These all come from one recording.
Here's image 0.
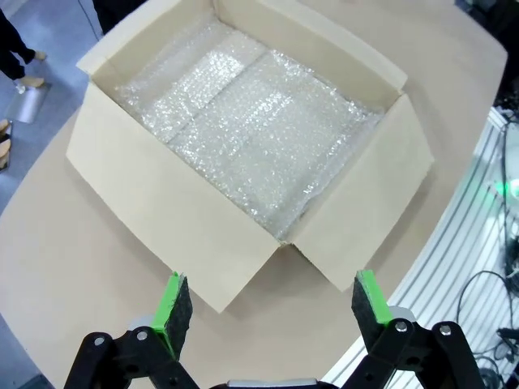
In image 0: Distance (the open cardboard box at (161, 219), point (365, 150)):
9.9 inches.
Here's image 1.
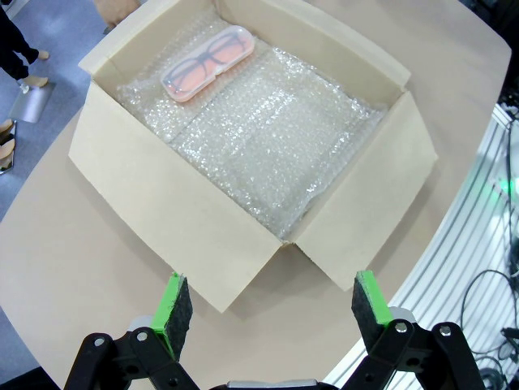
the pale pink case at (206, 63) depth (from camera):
16.4 inches.
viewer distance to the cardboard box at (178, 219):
13.0 inches.
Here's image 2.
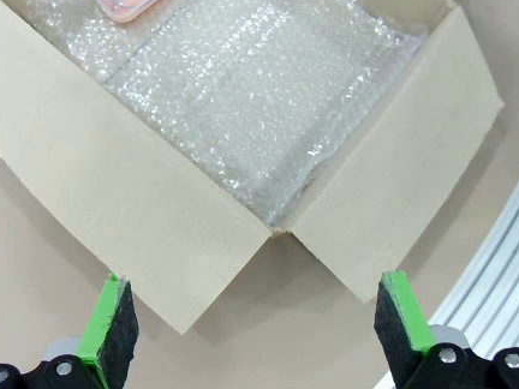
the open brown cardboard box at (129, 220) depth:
12.9 inches.
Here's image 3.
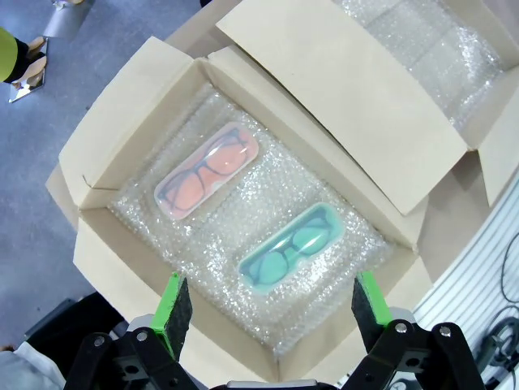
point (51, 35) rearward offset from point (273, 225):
37.5 inches.
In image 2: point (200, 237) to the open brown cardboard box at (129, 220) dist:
2.4 inches.
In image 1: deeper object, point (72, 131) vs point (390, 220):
Point (72, 131).
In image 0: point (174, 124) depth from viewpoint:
16.5 inches.
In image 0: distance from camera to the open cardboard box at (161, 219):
13.4 inches.
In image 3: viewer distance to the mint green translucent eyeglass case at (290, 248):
14.9 inches.
